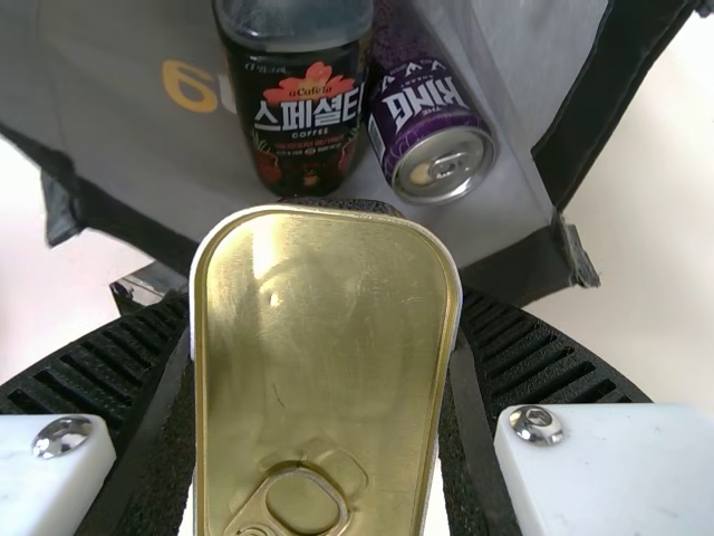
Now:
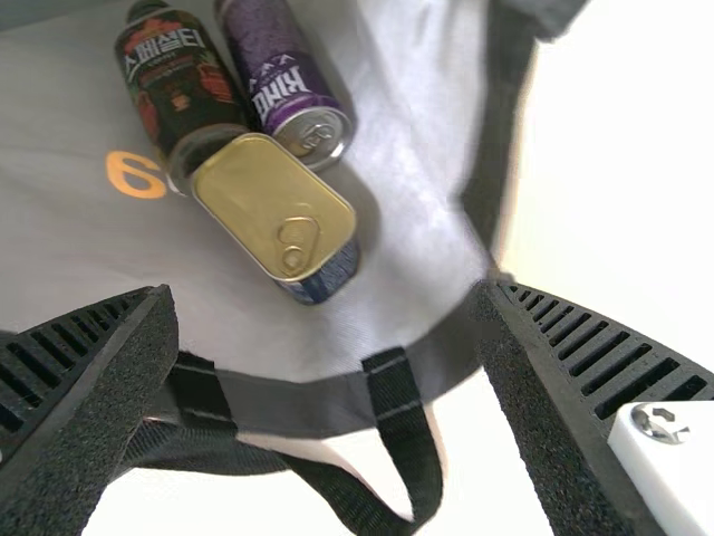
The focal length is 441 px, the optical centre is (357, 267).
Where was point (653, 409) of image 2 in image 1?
on the gripper
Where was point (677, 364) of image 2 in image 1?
on the gripper
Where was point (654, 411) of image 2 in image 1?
on the gripper
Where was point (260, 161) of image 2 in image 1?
hidden
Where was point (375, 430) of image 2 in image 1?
hidden
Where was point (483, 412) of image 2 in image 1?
hidden
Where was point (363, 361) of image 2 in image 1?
hidden
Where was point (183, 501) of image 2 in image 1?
hidden
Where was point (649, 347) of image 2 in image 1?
on the gripper
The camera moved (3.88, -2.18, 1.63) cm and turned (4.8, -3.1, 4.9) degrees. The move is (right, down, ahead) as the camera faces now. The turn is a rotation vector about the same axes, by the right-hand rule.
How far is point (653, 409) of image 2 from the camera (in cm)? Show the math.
Same point in image 1: it moves with the camera, so can't triangulate
Depth by eye ≈ 6.3 cm
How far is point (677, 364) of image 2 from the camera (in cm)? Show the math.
Same point in image 1: it moves with the camera, so can't triangulate
Depth by eye ≈ 7.5 cm
